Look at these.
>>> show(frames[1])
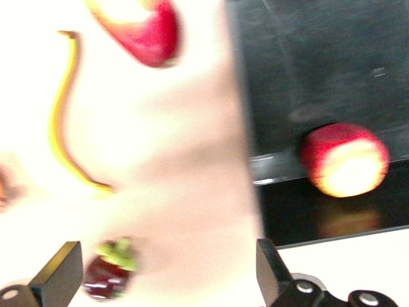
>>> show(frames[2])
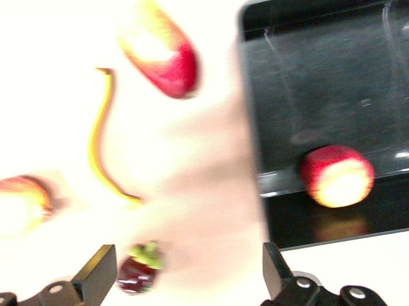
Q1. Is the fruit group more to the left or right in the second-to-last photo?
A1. Left.

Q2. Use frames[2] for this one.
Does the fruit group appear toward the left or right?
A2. Left.

